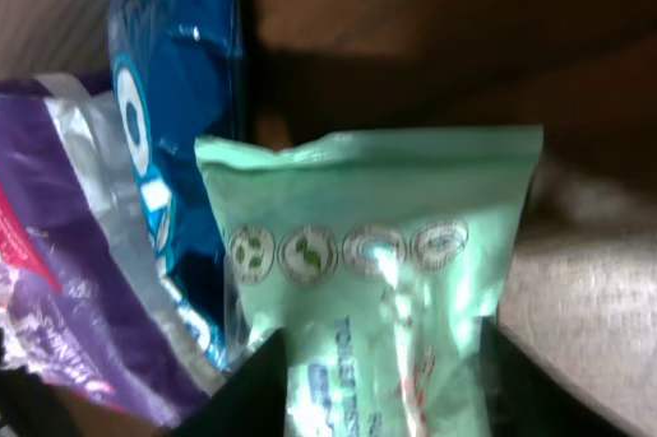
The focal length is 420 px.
**Question:** I need the blue packet @ (175, 29) at the green pack @ (368, 218). Do I move it left or right in the picture?
**Answer:** right

**Question:** To place the green pack @ (368, 218) at the blue packet @ (175, 29), would a person move it down or up in the picture?
**Answer:** up

**Question:** After the gripper moves 2.1 centimetres in its pointing direction, are the fingertips beyond the point level with the blue packet @ (175, 29)? (Y/N)
**Answer:** N

